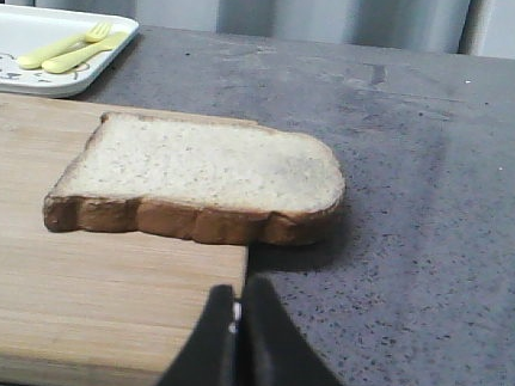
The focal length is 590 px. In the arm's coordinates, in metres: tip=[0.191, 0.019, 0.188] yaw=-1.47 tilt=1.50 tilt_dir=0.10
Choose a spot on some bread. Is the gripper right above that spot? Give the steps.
Bread: pixel (204, 173)
Spot straight below the gripper: below the picture
Offset right in the picture ≈ -0.018 m
Offset up in the picture ≈ 0.173 m
Picture right, in the arm's axes = (cos(yaw), sin(yaw)) = (cos(-1.47), sin(-1.47)) = (0.101, -0.995)
Picture up, in the arm's axes = (-sin(yaw), cos(yaw)) = (0.995, 0.101)
Move = offset right × picture right + offset up × picture up = -0.018 × (0.101, -0.995) + 0.173 × (0.995, 0.101) = (0.170, 0.035) m
Goal = tip + move = (0.191, 0.019) + (0.170, 0.035) = (0.361, 0.054) m
Distance to move = √(0.170² + 0.035²) = 0.174 m
Lined up (within 0.02 m)? 0.174 ≥ 0.02, so no
